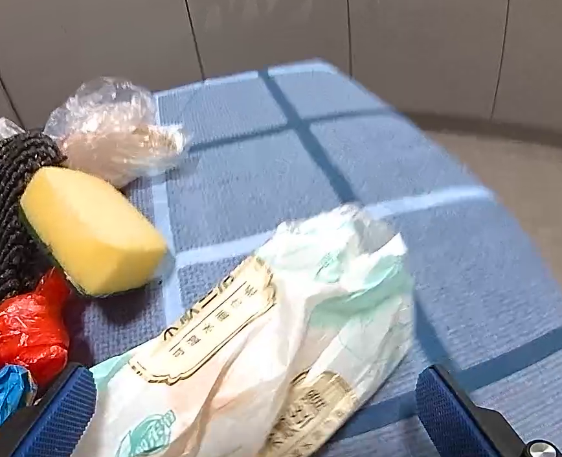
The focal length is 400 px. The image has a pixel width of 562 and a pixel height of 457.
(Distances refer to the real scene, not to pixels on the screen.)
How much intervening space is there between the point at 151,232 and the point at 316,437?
4.92 inches

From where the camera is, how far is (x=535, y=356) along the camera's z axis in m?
0.147

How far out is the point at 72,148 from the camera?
8.23 inches

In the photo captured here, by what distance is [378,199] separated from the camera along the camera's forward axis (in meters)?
0.227

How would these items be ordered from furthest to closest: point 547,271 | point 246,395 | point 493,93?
point 493,93 > point 547,271 > point 246,395

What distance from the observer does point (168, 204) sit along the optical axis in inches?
9.50

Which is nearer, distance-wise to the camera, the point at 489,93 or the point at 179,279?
the point at 179,279

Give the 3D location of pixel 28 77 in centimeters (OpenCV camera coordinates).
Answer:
(-89.5, -56.6, 116.2)

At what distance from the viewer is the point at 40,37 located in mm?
1045

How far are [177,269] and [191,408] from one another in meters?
0.109

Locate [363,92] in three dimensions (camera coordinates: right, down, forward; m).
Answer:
(0.073, -0.119, 0.331)

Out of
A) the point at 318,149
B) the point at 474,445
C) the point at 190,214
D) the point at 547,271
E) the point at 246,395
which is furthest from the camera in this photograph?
the point at 318,149

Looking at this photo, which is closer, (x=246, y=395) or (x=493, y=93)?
(x=246, y=395)

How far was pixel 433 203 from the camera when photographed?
8.67 inches

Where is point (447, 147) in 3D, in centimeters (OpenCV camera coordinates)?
(49.0, -24.2, 109.1)

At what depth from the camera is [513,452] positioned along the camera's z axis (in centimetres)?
6.5

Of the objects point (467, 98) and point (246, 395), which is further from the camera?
point (467, 98)

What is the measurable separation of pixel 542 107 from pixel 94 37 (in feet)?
4.500

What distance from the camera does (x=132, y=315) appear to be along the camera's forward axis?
0.186 metres

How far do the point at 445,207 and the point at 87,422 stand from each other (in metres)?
0.205

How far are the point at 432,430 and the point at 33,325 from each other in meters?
0.155

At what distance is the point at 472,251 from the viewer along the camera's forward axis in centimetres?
19.3

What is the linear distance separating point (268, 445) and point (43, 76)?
1463 millimetres
